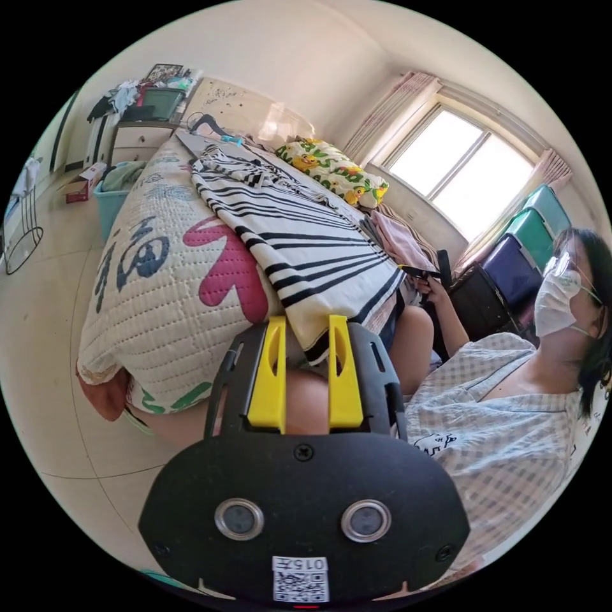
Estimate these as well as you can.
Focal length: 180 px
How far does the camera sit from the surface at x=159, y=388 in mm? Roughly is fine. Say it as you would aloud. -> one hundred twenty-nine millimetres
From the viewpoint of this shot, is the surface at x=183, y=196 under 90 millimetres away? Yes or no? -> no
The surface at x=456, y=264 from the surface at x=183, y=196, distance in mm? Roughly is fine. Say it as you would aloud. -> two thousand two hundred forty-one millimetres
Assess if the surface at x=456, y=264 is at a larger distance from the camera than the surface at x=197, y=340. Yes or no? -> yes
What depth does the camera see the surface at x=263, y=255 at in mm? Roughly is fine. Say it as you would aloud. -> one hundred eighty millimetres
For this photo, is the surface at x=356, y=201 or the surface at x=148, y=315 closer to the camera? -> the surface at x=148, y=315
